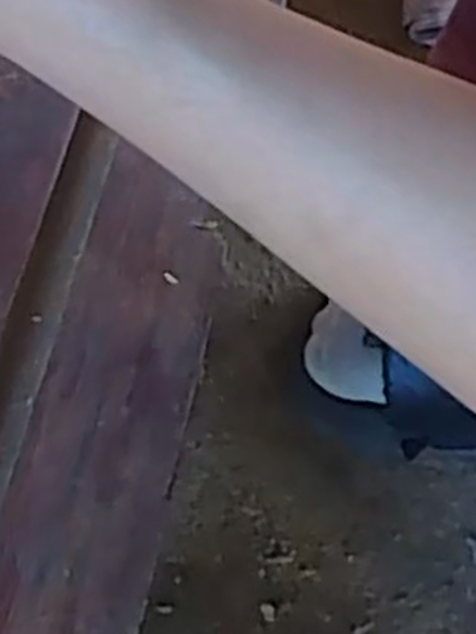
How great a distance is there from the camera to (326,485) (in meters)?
0.56

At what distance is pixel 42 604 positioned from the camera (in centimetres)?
33.7

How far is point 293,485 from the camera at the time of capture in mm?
554

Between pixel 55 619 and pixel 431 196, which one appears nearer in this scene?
pixel 431 196

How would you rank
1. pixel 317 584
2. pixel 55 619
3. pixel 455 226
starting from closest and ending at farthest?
pixel 455 226, pixel 55 619, pixel 317 584

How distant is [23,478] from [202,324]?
0.08 m

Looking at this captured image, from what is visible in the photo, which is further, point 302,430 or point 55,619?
point 302,430

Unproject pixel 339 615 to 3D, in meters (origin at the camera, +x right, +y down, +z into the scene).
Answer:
(0.049, 0.145, 0.528)

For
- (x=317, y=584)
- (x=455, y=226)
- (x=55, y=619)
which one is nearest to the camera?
(x=455, y=226)

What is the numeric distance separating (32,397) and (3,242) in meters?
0.06

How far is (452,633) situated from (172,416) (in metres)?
0.24

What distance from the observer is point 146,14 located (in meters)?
0.22

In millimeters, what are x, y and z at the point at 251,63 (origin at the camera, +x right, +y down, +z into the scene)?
(3, -57, 225)

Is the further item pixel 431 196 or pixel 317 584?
pixel 317 584

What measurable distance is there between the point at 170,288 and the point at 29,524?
99 mm

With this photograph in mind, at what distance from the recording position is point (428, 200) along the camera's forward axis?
22.3cm

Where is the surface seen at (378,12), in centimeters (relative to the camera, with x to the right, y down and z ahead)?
(9.3, -20.2, 66.1)

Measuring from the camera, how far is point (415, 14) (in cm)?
66.8

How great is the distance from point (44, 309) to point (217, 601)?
206mm

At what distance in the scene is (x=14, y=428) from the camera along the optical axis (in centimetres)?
36.9

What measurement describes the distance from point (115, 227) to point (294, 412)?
206 mm

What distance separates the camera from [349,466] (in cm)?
56.4

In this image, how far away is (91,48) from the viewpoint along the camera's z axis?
0.746 ft
